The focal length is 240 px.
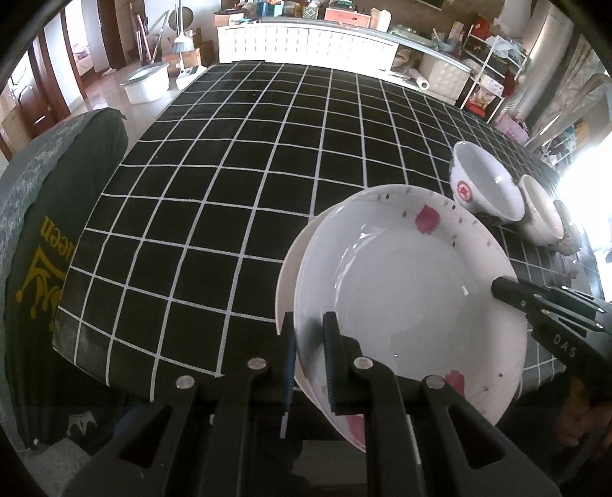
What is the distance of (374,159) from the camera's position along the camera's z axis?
24.9cm

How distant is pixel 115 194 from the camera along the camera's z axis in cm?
19.1

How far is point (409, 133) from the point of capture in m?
0.290

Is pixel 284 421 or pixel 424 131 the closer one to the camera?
pixel 284 421

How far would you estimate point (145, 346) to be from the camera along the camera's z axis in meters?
0.138

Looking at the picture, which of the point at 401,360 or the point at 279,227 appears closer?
the point at 401,360

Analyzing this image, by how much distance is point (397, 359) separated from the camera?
5.59 inches

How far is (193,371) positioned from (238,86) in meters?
0.400

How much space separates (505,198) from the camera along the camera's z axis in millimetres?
213

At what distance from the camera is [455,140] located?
0.313m

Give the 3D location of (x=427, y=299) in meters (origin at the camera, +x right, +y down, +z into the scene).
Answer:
(0.090, 0.034, 0.159)

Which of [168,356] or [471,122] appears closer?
[168,356]

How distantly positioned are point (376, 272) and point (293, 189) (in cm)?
11.2

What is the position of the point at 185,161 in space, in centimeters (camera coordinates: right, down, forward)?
(-13.7, -10.3, 21.8)

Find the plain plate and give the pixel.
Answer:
[292, 268]

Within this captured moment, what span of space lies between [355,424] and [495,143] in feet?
1.917

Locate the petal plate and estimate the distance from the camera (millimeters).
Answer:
(405, 291), 158 millimeters

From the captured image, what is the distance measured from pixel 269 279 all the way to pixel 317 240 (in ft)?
0.207

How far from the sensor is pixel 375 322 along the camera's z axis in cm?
14.8
